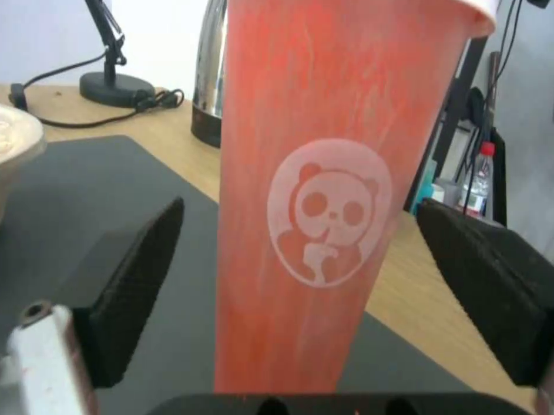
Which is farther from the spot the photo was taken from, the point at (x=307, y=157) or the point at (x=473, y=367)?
the point at (x=473, y=367)
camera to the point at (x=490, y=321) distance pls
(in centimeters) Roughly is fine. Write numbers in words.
nine centimetres
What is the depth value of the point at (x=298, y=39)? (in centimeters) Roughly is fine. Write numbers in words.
seven centimetres
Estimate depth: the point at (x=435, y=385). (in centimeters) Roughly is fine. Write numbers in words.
twenty-one centimetres
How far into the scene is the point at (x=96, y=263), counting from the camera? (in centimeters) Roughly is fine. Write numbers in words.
eight centimetres
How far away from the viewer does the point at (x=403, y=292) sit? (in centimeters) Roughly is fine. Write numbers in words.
thirty-one centimetres
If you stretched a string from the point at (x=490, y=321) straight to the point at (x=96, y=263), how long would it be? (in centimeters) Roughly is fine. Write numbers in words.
twelve centimetres
